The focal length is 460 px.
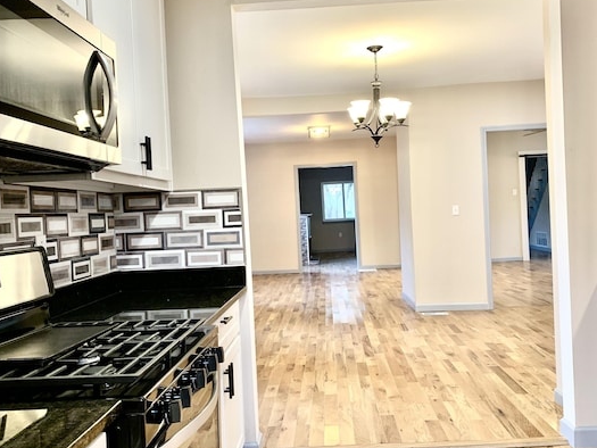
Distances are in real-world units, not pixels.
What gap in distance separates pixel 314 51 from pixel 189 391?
316 centimetres

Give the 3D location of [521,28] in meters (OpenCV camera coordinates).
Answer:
(1.67, -1.46, 3.37)

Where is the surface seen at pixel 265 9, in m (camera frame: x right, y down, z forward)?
(-0.16, -1.06, 2.29)

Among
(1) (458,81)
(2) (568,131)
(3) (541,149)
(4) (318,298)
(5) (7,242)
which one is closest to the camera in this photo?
(5) (7,242)

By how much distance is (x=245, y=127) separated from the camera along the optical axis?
21.9ft

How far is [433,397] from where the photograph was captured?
2851 mm

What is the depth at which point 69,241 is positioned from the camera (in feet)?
6.54

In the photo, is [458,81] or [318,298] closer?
[458,81]

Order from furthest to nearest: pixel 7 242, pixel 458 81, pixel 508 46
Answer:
pixel 458 81 → pixel 508 46 → pixel 7 242

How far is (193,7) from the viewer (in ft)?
7.43

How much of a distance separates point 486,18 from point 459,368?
98.7 inches

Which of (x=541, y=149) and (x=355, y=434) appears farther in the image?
(x=541, y=149)

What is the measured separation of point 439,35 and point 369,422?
2.79 m

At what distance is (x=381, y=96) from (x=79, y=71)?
4.25 m

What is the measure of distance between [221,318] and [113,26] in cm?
116

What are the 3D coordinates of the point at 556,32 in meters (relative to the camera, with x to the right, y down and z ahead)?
(1.23, -0.91, 2.12)

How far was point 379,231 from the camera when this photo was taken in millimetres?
8517

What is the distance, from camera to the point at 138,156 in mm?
1865

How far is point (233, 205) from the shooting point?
2292mm

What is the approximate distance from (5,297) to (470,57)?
3894mm

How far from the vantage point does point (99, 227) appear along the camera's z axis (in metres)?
2.23

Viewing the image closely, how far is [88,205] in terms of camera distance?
7.04 feet

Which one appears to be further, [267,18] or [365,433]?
[267,18]
